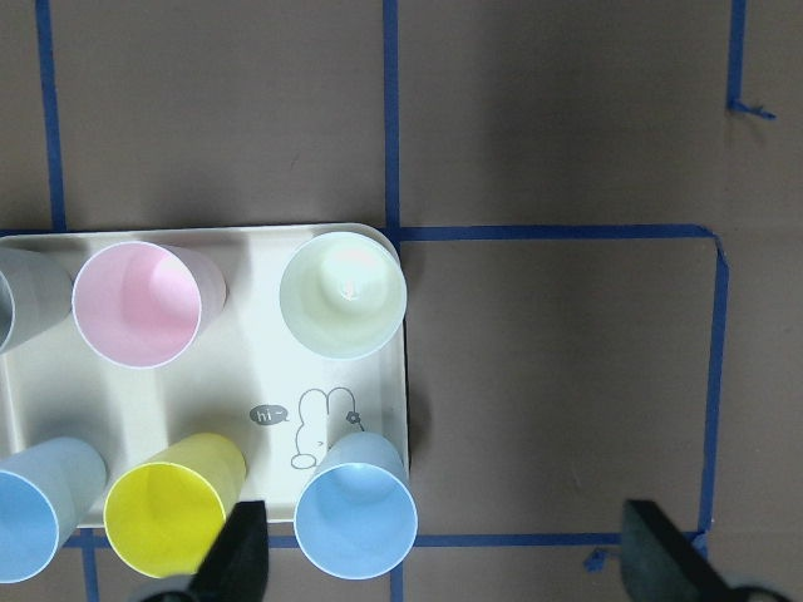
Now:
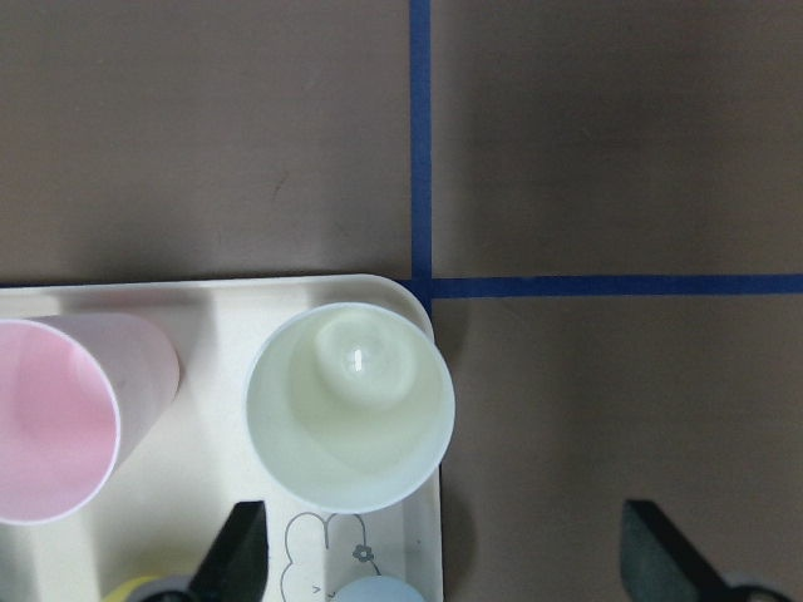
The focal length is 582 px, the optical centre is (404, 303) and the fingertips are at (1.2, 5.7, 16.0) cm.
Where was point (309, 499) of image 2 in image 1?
[317, 355]
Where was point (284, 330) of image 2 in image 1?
[301, 252]
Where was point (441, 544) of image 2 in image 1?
[406, 410]
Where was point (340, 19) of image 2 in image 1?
[335, 46]
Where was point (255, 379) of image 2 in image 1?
[283, 283]
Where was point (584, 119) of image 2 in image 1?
[506, 115]
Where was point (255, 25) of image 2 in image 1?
[276, 49]
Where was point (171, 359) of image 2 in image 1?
[220, 282]
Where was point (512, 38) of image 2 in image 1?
[455, 58]
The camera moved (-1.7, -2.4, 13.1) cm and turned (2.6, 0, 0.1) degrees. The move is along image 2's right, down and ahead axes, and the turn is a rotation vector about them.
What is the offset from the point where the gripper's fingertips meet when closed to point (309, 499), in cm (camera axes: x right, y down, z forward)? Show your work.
In image 1: (317, 355)
Lens distortion: small
Without the rotation = (317, 355) rotated by (-2.6, 0, -0.1) degrees = (317, 382)
Parallax in y = 382 − 499 = -117 px
Pixels from centre = 382 − 303 = 79 px
Depth = (focal length × move down − pixels from centre × move ahead) / parallax = (582 × (-2.4) − 79 × 13.1) / (-117) = (-1396.8 − 1034.9) / (-117) = -2431.7 / (-117) = 20.8 cm
Right of the camera = (x − centre x) × depth / focal length = (309 − 404) × 20.8 / 582 = -3.4 cm
Down from the camera = (y − centre y) × depth / focal length = (499 − 303) × 20.8 / 582 = 7.0 cm
Offset = (right, down, depth) − fingertips = (-3.4, 7.0, 20.8) − (1.2, 5.7, 16.0) = (-4.6, 1.3, 4.8) cm
Would the fingertips close on that exact spot? no
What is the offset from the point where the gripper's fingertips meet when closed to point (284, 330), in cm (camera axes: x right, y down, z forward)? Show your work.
In image 1: (301, 252)
Lens distortion: small
Without the rotation = (301, 252) rotated by (-2.6, 0, -0.1) degrees = (301, 279)
Parallax in y = 279 − 330 = -51 px
Pixels from centre = 279 − 303 = -24 px
Depth = (focal length × move down − pixels from centre × move ahead) / parallax = (582 × (-2.4) − (-24) × 13.1) / (-51) = (-1396.8 − (-314.4)) / (-51) = -1082.4 / (-51) = 21.2 cm
Right of the camera = (x − centre x) × depth / focal length = (284 − 404) × 21.2 / 582 = -4.4 cm
Down from the camera = (y − centre y) × depth / focal length = (330 − 303) × 21.2 / 582 = 1.0 cm
Offset = (right, down, depth) − fingertips = (-4.4, 1.0, 21.2) − (1.2, 5.7, 16.0) = (-5.6, -4.7, 5.2) cm
Would the fingertips close on that exact spot? no
